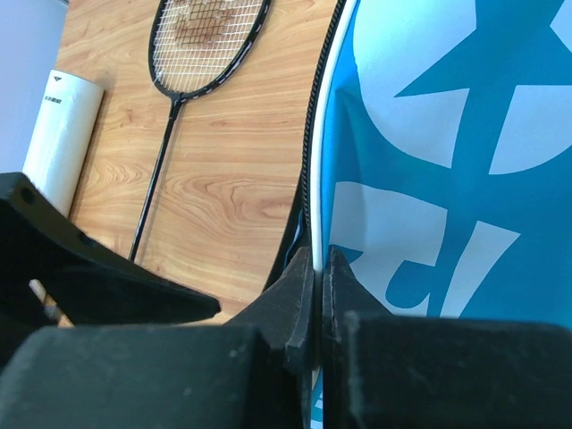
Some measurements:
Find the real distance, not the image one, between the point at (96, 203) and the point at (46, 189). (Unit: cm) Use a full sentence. The point at (46, 189) lies at a distance from the point at (96, 203) of about 6.8 centimeters.
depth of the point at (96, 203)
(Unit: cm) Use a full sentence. Seen from the camera, the point at (96, 203) lies at a depth of 54.2 centimeters.
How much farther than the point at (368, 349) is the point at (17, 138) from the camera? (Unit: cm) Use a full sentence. Along the optical axis, the point at (17, 138) lies beyond the point at (368, 349) by 68.8 centimeters.
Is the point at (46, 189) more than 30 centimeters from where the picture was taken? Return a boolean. True
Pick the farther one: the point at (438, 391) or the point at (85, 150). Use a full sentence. Checking the point at (438, 391) against the point at (85, 150), the farther from the camera turns out to be the point at (85, 150).
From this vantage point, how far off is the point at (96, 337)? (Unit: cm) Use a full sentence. Looking through the camera, the point at (96, 337) is about 3.5 centimeters away.
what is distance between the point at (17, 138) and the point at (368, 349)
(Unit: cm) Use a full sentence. The distance from the point at (17, 138) to the point at (368, 349) is 85.4 centimeters.
